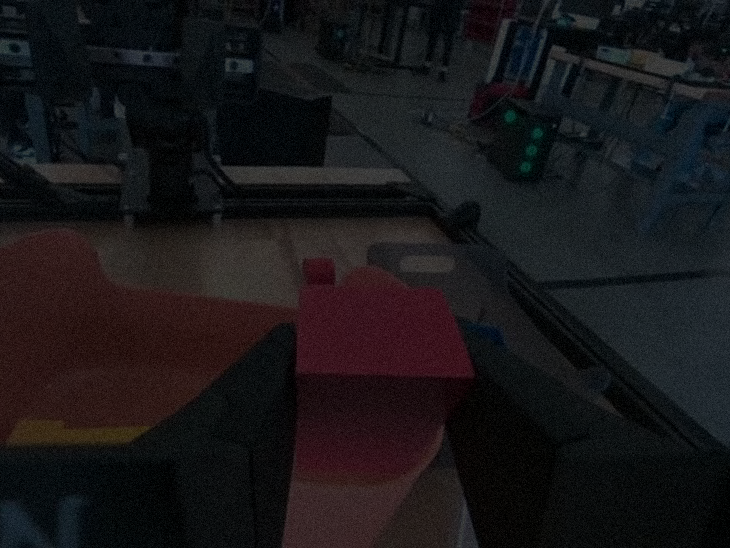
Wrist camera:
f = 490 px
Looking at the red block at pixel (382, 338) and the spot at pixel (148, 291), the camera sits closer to the red block at pixel (382, 338).
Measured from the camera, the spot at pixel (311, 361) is 3 inches away.
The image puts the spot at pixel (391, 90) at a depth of 201 inches.
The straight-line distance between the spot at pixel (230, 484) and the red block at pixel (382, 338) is 2 inches.
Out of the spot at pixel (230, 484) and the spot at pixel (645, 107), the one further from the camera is the spot at pixel (645, 107).
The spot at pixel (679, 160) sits 119 inches from the camera.
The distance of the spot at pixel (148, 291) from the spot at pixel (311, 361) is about 12 inches.
